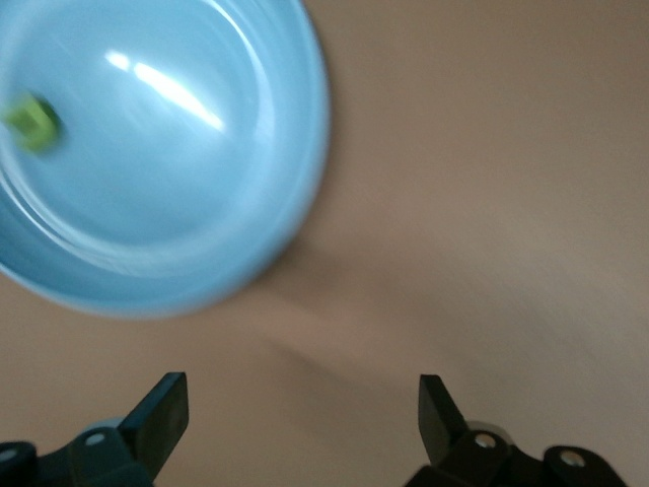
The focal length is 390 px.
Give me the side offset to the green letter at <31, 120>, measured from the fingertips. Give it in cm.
Left: 14.1 cm
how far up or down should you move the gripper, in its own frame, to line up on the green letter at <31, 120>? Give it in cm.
Up: 12.4 cm
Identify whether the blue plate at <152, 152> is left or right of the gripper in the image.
Left
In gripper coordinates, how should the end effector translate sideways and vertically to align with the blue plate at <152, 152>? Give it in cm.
Left: 8.1 cm, then up: 10.8 cm
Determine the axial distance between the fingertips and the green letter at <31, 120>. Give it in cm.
4.6 cm
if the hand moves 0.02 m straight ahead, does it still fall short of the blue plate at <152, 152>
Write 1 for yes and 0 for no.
1
